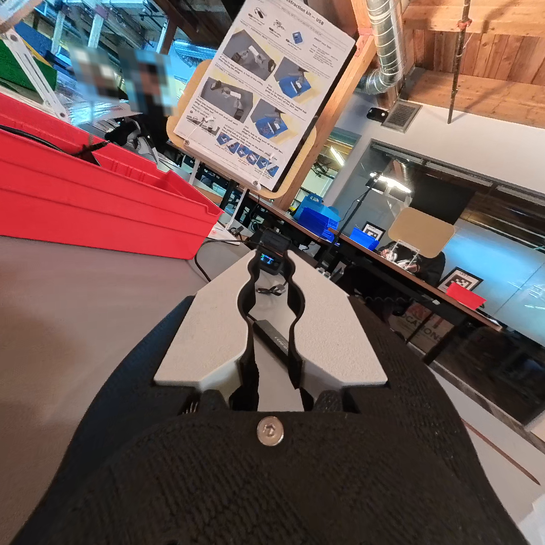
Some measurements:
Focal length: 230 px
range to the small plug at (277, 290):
46.0 cm.
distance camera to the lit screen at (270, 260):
54.6 cm.
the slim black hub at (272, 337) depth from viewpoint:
29.8 cm.
